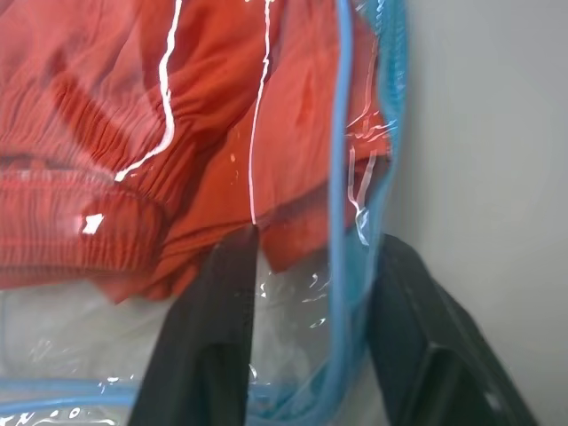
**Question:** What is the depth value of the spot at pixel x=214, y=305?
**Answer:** 0.067 m.

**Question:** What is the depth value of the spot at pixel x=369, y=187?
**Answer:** 0.086 m.

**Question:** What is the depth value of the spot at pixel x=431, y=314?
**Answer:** 0.064 m.

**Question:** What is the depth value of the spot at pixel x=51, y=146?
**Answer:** 0.118 m.

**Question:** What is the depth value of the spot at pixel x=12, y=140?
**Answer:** 0.121 m.

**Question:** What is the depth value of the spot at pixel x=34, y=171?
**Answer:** 0.115 m.

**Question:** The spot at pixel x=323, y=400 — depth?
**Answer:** 0.076 m.

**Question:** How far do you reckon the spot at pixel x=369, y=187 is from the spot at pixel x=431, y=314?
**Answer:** 0.034 m.

